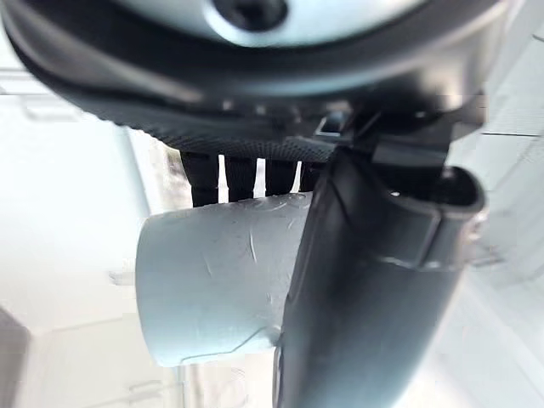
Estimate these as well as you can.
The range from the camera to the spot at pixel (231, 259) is 97 mm.
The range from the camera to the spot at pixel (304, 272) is 66 mm.
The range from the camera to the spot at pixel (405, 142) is 52 mm.
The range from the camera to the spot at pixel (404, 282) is 52 mm.
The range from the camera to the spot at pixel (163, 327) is 96 mm.
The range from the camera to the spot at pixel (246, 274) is 96 mm.
